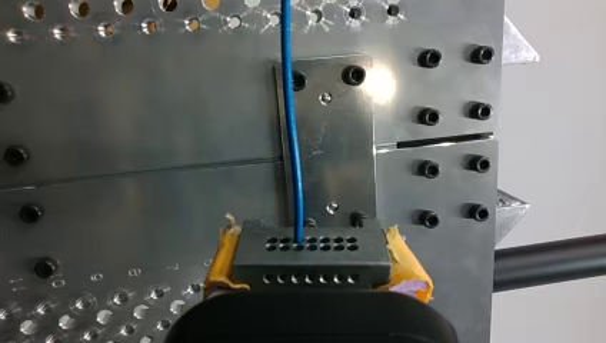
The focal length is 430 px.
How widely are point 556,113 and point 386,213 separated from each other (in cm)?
14.1

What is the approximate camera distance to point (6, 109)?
0.206 metres

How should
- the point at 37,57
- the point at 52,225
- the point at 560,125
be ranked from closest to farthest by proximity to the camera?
the point at 37,57
the point at 52,225
the point at 560,125

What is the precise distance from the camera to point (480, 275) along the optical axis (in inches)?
10.50

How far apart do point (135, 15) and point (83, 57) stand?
0.032 meters

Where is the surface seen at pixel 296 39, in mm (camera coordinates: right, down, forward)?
(-4, -72, 216)

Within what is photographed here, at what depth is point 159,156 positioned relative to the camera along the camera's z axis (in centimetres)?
22.2

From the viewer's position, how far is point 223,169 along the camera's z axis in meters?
0.228

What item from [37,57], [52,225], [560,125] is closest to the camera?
[37,57]

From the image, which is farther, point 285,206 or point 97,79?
point 285,206

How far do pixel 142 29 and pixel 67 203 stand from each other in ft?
0.314

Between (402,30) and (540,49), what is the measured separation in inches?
4.29

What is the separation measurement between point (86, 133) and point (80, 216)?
4.4cm

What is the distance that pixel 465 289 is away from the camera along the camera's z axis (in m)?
0.268

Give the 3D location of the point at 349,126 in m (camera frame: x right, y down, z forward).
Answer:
(0.024, -0.030, 0.227)

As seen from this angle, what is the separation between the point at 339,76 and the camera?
0.220 metres

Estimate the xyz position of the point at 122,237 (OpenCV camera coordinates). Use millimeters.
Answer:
(-97, 29, 230)

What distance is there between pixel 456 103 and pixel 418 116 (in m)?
0.022

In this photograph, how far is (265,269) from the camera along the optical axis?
10.8 centimetres

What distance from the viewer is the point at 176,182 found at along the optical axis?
0.226 meters

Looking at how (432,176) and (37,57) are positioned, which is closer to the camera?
(37,57)

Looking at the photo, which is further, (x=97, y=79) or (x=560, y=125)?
(x=560, y=125)

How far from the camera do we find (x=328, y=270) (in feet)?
0.353
